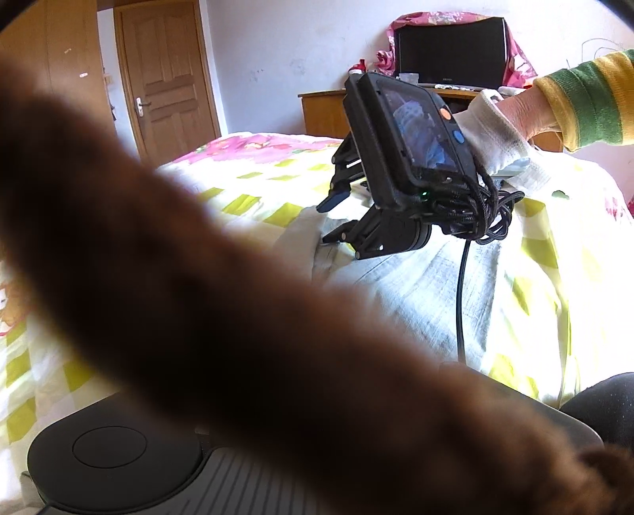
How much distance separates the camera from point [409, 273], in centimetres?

~28.1 cm.

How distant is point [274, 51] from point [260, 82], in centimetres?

~34.2 cm.

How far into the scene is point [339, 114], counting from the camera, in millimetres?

~1370 mm.

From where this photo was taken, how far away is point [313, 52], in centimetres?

~167.7 cm.

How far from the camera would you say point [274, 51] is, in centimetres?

~186.7 cm.

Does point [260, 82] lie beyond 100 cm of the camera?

Yes.

